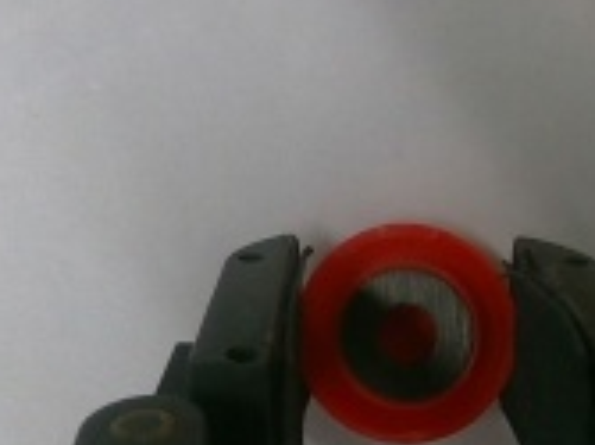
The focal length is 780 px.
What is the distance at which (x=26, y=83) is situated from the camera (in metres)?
0.115

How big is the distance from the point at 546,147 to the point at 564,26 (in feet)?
0.057

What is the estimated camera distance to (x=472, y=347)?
0.284ft

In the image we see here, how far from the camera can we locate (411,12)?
0.111 metres

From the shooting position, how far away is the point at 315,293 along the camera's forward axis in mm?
87

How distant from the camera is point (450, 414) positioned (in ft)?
0.287

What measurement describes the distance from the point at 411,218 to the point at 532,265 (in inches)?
1.02

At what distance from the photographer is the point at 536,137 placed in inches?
4.30

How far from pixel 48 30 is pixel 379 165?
0.167 feet

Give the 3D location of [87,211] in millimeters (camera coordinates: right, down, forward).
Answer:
(-30, -1, 113)

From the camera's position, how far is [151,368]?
11.1 cm

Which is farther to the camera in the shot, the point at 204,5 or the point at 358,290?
the point at 204,5

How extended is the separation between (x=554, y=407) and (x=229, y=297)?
0.118 feet

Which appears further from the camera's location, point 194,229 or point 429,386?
point 194,229

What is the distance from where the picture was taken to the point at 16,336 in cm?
11.3

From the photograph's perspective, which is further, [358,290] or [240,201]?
[240,201]

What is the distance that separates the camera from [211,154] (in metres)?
0.112

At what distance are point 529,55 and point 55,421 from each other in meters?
0.086

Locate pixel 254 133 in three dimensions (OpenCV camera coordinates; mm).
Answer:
(-6, -12, 112)

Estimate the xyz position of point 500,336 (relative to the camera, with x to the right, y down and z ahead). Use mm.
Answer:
(23, 13, 87)
